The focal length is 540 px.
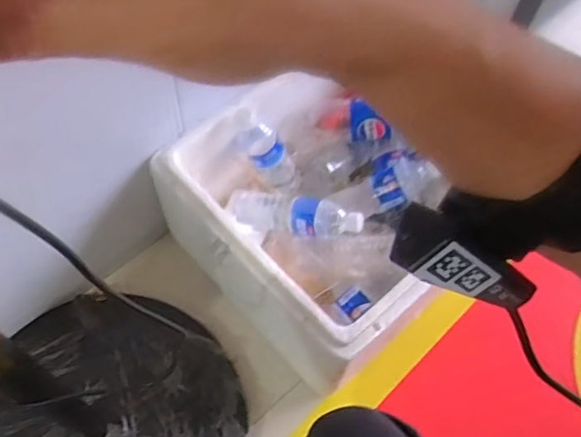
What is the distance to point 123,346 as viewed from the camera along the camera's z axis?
0.83m

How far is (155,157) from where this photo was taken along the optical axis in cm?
81.6

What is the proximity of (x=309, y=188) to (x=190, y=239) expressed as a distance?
0.25 metres

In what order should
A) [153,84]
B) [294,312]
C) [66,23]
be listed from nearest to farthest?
[66,23] < [294,312] < [153,84]

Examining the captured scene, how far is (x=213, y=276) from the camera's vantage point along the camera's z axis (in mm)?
908

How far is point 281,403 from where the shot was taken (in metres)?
0.84

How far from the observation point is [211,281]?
0.94m

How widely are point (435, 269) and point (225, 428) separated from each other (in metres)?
0.65

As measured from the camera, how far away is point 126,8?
0.14m

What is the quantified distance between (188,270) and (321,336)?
13.90 inches

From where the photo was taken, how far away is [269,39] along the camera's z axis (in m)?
0.15

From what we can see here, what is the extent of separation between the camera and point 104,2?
0.452ft

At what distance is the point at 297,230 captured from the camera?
0.90 m

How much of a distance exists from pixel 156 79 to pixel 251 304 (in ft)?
1.21

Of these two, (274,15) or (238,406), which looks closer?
(274,15)

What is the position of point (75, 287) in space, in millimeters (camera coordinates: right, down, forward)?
(-370, 118, 897)

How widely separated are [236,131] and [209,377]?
0.39 m

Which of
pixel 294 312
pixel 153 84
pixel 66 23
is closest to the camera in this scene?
pixel 66 23

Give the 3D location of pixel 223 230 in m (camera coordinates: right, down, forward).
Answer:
(-0.094, 0.017, 0.747)

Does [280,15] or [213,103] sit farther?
[213,103]

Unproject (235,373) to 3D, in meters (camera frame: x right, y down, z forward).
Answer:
(-0.093, 0.255, 0.877)

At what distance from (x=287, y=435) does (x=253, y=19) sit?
2.485ft

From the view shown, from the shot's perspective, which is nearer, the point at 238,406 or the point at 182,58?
the point at 182,58
